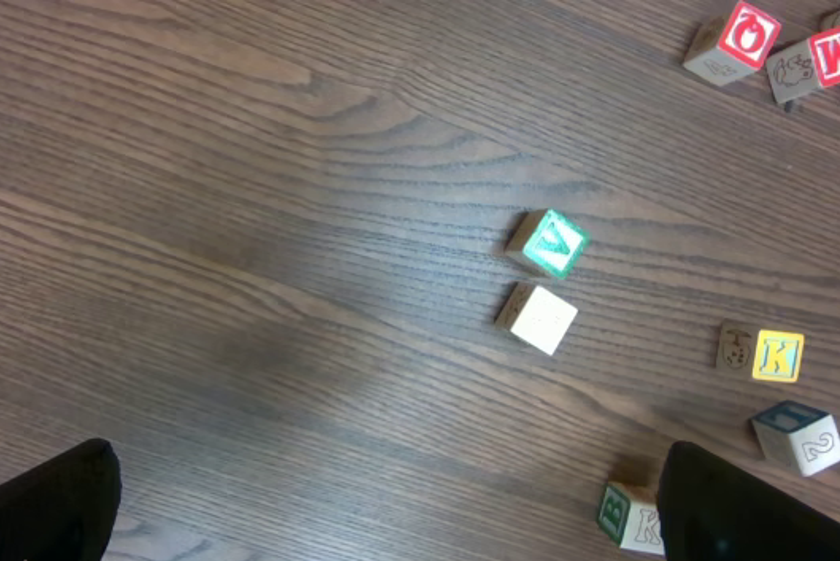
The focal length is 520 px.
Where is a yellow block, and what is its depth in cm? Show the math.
Pixel: (780, 344)
Edges: (774, 380), (782, 333)
Size in the image = sqrt((782 - 774)^2 + (380 - 333)^2) = 48 px
Physical size ≈ 2.8 cm
Depth = focal length * physical size / size in the image = 520 * 2.8 / 48 = 30.3 cm
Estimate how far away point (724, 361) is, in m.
0.33
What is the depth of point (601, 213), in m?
0.32
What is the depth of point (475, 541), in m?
0.33
